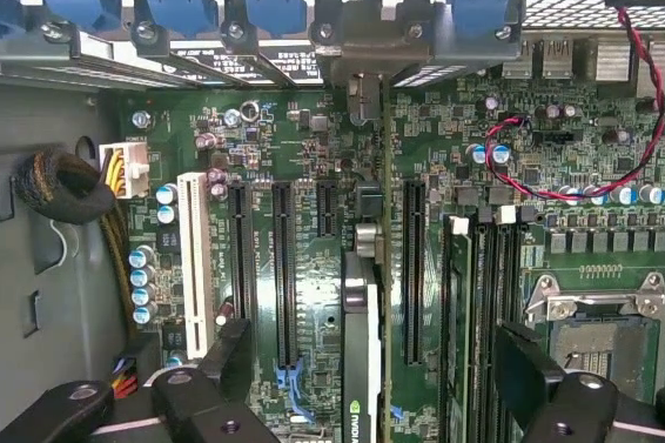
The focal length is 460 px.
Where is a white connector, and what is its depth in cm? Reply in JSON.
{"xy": [135, 169], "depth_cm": 19.7}
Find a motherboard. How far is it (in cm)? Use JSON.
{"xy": [291, 193], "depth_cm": 21.8}
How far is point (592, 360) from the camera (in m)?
0.234
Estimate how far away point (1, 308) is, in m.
0.148
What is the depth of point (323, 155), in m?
0.218
